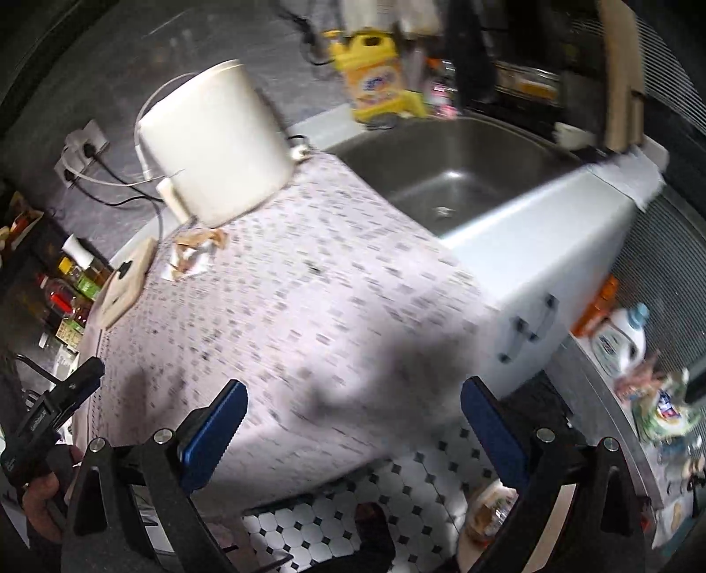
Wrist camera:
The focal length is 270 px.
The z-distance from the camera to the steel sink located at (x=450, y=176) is 21 inches.
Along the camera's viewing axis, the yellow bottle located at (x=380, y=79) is 17 inches out.
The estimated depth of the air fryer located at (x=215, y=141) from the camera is 12 inches.
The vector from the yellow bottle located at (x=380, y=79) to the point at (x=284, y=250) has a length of 18 inches.
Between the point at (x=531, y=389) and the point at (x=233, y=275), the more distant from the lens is the point at (x=531, y=389).
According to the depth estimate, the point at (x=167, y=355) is 12 inches from the camera.
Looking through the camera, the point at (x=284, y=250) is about 13 inches away.
